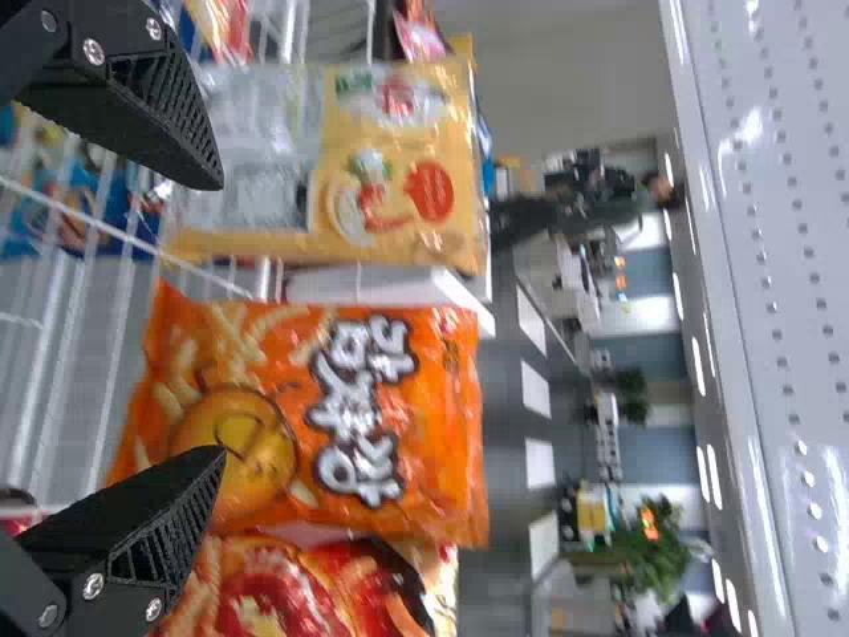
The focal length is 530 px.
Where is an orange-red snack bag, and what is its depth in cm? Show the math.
Position in the image: (342, 410)
Opposite edges: (131, 403), (480, 431)
Span in pixels = sqrt((480 - 131)**2 + (431 - 403)**2) = 350 px
Physical span ~ 22.1 cm
Depth = focal length * physical span / span in pixels = 530 * 22.1 / 350 = 33.5 cm
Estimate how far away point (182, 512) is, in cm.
13.0
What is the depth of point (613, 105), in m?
2.05
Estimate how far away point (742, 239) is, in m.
0.32
